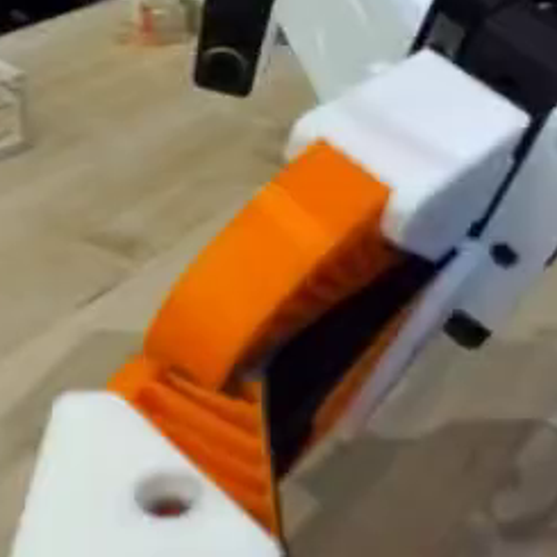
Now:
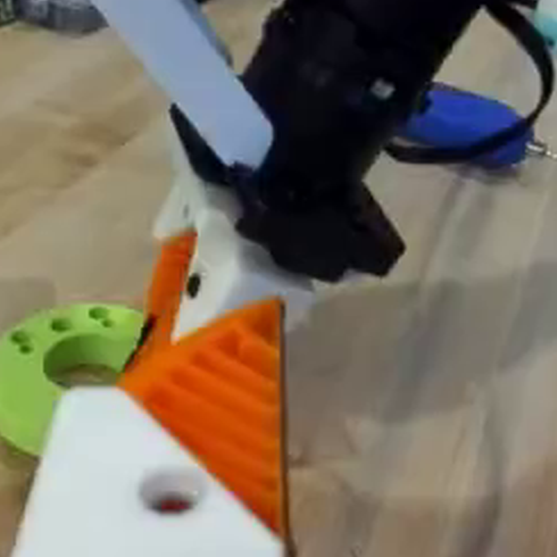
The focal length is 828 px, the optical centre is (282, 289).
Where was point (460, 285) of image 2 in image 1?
out of view
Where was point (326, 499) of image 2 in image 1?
[486, 508]
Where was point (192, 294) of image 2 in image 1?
hidden
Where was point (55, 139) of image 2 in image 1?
[255, 138]
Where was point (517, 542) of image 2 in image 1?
out of view
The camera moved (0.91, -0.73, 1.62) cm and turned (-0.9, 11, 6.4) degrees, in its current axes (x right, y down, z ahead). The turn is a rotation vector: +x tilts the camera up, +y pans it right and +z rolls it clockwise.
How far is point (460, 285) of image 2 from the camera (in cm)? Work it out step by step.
Same point in image 1: out of view, so can't triangulate
Depth ≈ 48.0 cm
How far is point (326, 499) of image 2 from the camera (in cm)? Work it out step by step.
Same point in image 1: (486, 508)
Lens distortion: small
With the camera's turn undone = (486, 508) rotated by (0.9, -11, -6.4) degrees = (344, 473)
Parallax in y = 473 − 499 = -26 px
Pixels from centre = 473 − 289 = 184 px
Depth = (focal length × move down − pixels from centre × move ahead) / parallax = (828 × (-0.73) − 184 × 1.62) / (-26) = (-604.44 − 298.08) / (-26) = -902.52 / (-26) = 34.7 cm
